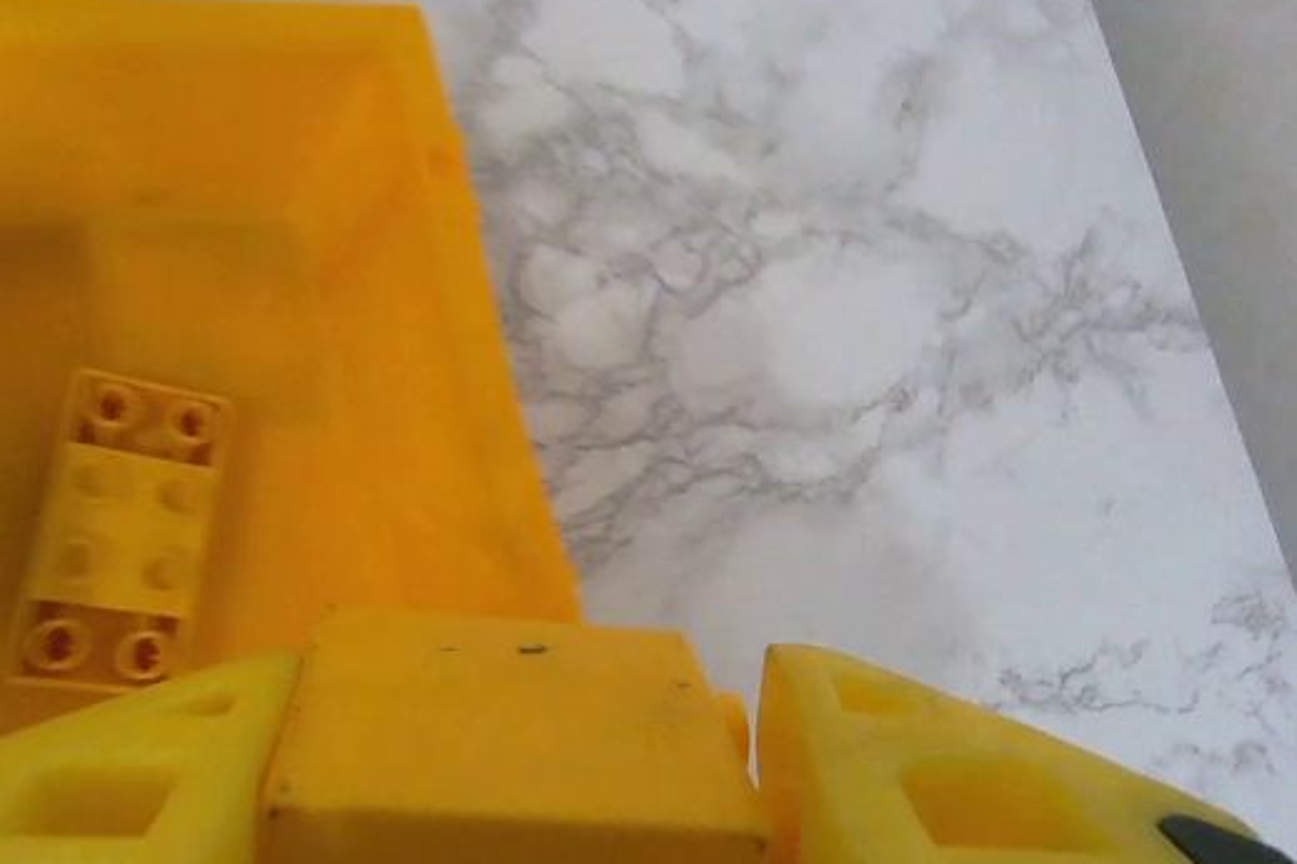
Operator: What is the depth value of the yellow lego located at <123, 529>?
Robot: Around 0.197 meters.
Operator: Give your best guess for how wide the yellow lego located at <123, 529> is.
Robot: Around 0.032 meters.
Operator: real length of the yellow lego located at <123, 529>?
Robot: Around 0.063 meters.
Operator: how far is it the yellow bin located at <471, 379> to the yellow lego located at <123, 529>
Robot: Around 0.078 meters.
